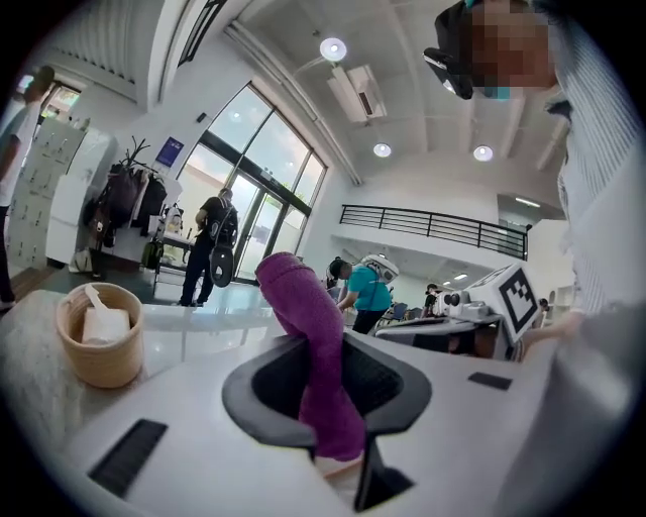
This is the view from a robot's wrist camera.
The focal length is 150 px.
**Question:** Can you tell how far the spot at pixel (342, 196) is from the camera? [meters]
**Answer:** approximately 5.75 m

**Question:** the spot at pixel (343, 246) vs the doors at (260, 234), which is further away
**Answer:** the spot at pixel (343, 246)

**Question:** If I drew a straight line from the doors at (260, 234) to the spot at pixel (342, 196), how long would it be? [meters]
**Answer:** approximately 3.63 m

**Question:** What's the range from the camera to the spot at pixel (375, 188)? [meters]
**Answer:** approximately 5.39 m

